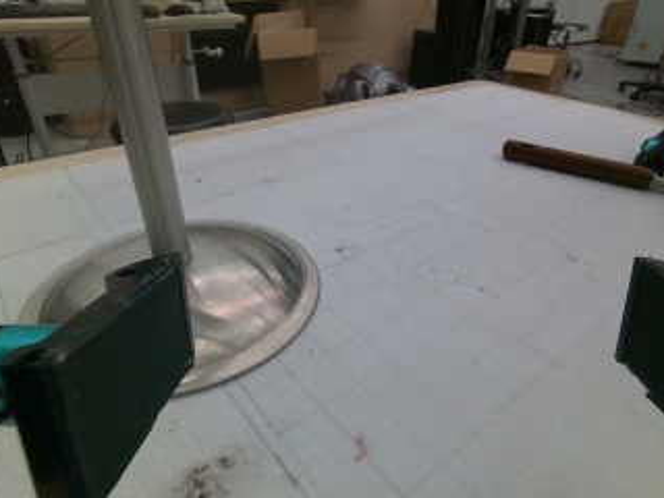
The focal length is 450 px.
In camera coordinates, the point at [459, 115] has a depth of 55.3 centimeters.
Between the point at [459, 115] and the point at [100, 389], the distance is 55.7 centimeters.
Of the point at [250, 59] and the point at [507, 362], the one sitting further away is the point at [250, 59].
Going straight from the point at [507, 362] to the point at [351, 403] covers 7.6 centimeters.
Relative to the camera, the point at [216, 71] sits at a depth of 243.6 centimeters.
